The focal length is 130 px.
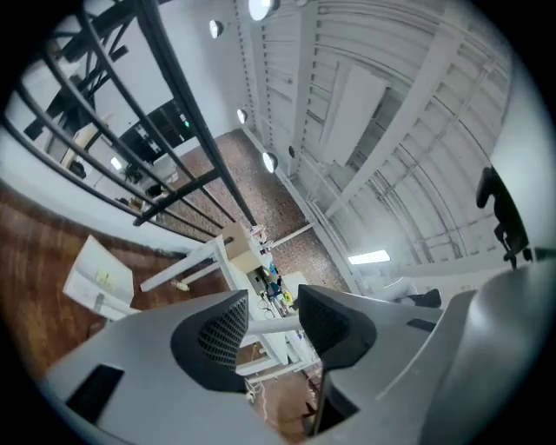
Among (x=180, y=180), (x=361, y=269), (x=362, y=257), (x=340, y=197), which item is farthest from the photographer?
(x=180, y=180)

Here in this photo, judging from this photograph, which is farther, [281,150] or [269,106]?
[281,150]

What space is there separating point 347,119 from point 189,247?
2.678 meters

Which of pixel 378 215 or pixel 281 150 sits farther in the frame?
pixel 281 150

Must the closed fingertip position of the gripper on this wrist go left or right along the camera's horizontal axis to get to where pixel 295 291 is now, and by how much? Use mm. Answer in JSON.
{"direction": "right", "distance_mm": 141}

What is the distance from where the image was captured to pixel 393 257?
209.1 centimetres

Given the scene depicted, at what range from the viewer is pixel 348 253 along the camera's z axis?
3563mm

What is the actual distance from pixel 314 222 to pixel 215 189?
11.598ft

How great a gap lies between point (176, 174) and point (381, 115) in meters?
6.333

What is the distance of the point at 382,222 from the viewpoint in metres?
2.074

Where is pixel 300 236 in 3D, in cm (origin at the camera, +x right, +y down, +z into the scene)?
(65.4, 47.3, 392.0)

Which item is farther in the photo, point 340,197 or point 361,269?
point 361,269

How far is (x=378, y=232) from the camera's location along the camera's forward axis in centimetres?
226.2

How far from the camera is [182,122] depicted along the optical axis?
367.3cm

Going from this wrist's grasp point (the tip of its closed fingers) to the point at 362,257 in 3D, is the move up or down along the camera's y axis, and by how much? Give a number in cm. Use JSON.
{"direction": "down", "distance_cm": 61.2}

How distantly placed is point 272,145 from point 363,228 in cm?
437.1

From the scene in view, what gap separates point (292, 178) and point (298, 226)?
5.710 feet

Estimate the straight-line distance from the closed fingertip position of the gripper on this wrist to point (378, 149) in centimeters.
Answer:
195.3

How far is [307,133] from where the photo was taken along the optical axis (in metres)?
2.711

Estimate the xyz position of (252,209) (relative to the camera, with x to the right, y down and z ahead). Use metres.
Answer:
(-0.838, -0.392, 4.165)

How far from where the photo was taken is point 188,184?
0.788 meters

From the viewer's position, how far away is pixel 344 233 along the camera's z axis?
133.80 inches

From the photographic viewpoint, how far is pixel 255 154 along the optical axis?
197.21 inches

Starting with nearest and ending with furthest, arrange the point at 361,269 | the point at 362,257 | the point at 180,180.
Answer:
the point at 362,257 < the point at 361,269 < the point at 180,180

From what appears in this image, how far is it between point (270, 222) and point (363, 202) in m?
2.620

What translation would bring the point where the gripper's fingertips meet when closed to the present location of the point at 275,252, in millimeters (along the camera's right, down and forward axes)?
(-83, 840, 3580)

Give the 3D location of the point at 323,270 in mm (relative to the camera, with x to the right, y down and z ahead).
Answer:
(1332, 1465, 3641)
